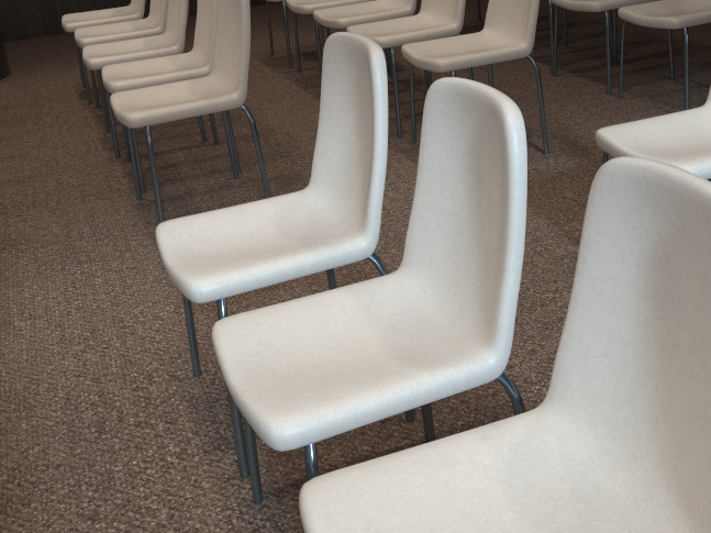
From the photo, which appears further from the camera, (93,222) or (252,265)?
(93,222)

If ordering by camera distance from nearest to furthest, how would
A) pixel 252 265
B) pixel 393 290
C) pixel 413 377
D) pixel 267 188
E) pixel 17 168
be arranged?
1. pixel 413 377
2. pixel 393 290
3. pixel 252 265
4. pixel 267 188
5. pixel 17 168

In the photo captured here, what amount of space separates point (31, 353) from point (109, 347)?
230 mm

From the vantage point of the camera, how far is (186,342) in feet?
9.48

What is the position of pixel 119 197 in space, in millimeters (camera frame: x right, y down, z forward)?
(-990, -297, 4143)

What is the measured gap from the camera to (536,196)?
363 centimetres

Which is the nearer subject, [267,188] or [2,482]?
[2,482]

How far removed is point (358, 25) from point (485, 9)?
9.86ft

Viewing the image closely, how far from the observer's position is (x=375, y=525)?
1.35 meters

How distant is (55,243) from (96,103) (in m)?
2.11

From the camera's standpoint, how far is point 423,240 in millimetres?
1973

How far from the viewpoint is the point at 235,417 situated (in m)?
2.20

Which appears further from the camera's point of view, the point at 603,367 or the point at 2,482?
the point at 2,482

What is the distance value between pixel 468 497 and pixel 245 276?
901 millimetres

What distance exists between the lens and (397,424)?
238 centimetres

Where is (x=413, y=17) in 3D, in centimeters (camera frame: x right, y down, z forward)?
(29, -126, 476)

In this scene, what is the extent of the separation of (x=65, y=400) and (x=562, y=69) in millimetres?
3639

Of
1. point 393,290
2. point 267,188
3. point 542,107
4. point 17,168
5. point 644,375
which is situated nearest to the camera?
point 644,375

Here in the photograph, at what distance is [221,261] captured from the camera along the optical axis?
2224 millimetres

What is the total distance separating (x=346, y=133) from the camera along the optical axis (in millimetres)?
2422

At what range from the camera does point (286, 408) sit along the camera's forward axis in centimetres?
162

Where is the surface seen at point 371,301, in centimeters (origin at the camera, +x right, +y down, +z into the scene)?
(3, 7, 195)

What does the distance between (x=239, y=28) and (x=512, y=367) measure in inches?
74.8
